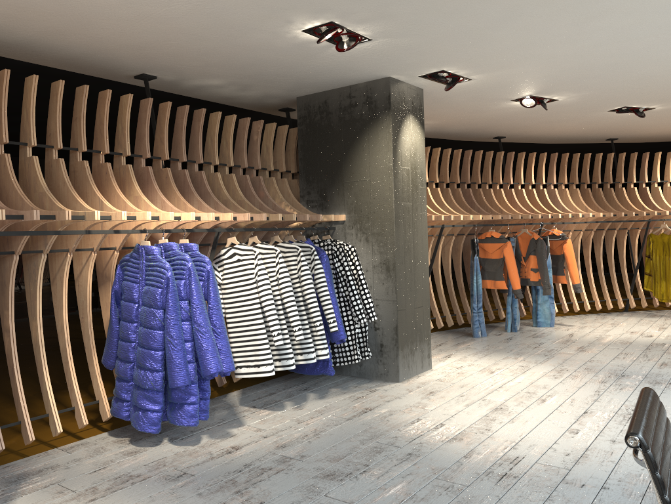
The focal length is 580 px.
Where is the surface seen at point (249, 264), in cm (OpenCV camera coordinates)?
(-66, 17, 442)

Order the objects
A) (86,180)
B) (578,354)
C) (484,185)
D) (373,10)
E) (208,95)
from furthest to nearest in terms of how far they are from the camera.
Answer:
(484,185) > (578,354) > (208,95) > (86,180) > (373,10)

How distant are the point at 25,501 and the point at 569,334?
20.8 feet

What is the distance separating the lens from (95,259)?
453 cm

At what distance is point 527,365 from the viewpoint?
5808 millimetres

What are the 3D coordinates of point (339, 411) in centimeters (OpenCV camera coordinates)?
(3, 131, 449)

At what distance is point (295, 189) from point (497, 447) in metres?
3.44

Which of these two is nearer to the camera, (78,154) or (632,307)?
(78,154)

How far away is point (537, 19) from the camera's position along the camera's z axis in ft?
12.9

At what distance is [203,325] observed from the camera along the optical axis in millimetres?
3815

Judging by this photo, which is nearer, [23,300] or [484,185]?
[484,185]

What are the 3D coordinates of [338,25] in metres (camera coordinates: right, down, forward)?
(0.02, -1.46, 3.92)

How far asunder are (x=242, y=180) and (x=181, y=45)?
1614mm

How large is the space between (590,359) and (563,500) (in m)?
3.39

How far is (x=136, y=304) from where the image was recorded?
3.95 meters

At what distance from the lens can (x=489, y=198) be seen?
27.9 ft

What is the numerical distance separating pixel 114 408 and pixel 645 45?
4845mm

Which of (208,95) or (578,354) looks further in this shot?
(578,354)

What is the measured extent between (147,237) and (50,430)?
5.18 feet

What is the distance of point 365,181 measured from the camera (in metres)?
5.44

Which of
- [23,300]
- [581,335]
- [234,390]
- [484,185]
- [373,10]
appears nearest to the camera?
[373,10]

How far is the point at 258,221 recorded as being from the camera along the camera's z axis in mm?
4980

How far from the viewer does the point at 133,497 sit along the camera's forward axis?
3.09m
